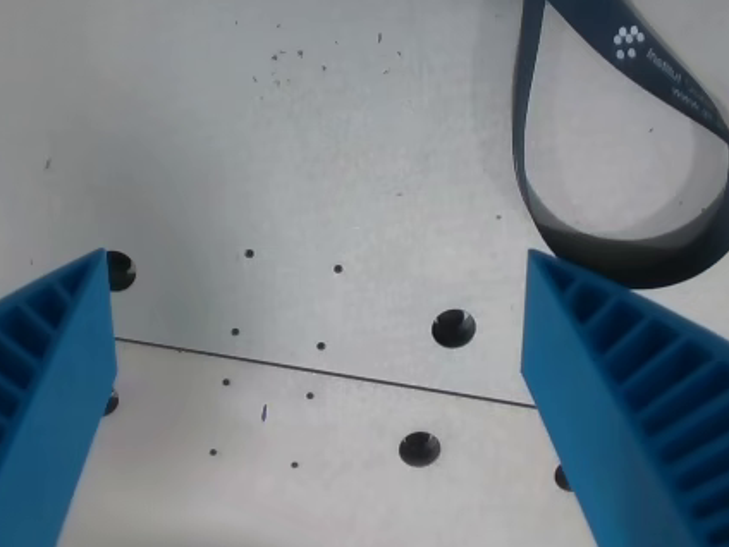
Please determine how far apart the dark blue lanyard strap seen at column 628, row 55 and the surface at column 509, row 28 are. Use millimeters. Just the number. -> 43
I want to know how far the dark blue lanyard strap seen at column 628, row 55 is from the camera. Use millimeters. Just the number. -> 377
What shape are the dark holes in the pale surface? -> Round
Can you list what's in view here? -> There is a dark strap with white printing, two ribbed gripper fingers, and a pale surface with holes and a thin seam.
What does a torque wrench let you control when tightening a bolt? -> How much torque is applied
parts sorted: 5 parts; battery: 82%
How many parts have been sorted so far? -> 5 parts have been sorted so far.
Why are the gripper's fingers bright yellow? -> They aren't yellow; the gripper's fingers are blue.
